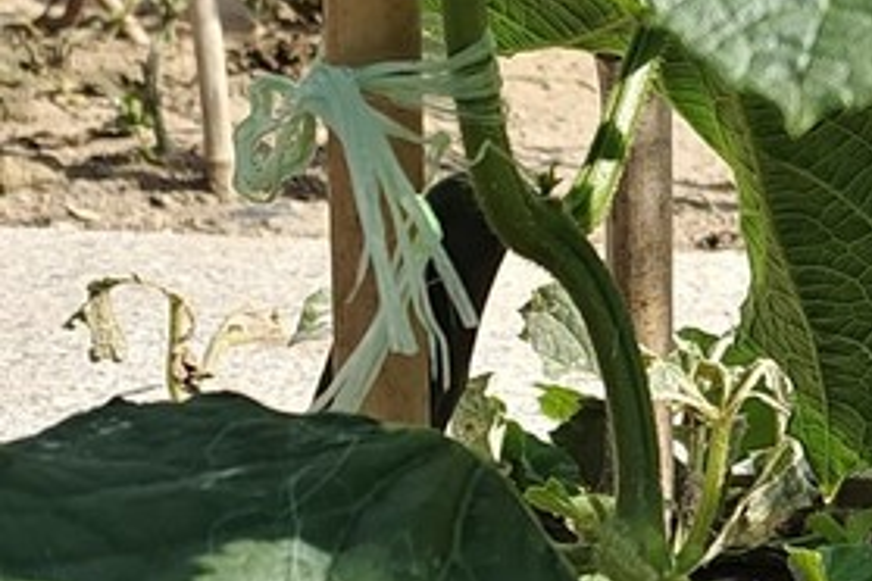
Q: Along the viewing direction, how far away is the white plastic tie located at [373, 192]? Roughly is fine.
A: About 96 centimeters from the camera.
